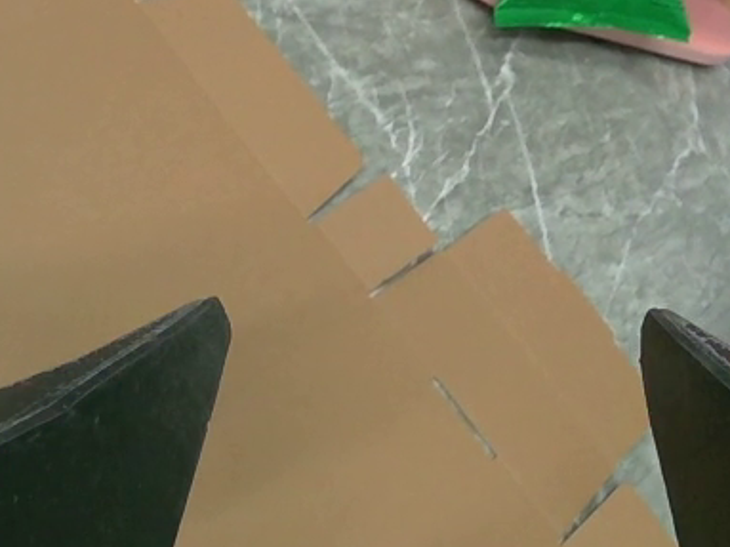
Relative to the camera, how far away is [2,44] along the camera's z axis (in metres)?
0.436

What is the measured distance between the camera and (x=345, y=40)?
0.541 m

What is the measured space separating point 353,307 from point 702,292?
1.007 feet

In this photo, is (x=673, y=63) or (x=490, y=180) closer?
(x=490, y=180)

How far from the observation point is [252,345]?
416mm

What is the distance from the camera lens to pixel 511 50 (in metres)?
0.611

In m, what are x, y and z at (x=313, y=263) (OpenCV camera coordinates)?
(-0.030, -0.006, 0.452)

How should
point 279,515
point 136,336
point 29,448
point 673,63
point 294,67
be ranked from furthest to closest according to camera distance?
point 673,63
point 294,67
point 279,515
point 136,336
point 29,448

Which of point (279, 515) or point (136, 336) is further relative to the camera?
point (279, 515)

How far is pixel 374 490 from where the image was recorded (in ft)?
1.335

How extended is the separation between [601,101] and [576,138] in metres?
0.061

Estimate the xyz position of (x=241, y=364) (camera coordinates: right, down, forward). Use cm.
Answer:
(-6.4, 4.8, 40.9)

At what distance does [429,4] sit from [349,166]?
0.625ft

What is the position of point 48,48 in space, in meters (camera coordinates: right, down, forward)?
(-0.181, -0.130, 0.446)

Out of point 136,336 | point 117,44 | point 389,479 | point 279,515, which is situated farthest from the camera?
point 117,44

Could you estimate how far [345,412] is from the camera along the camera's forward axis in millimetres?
420

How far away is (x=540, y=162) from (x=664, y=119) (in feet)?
0.581

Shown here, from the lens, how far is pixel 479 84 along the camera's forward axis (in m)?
0.578

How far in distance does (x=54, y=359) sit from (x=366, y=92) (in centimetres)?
27.0

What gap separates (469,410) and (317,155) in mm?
188

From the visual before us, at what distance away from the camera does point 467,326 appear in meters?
0.475

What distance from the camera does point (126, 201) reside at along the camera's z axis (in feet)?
1.392

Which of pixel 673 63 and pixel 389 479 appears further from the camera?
pixel 673 63
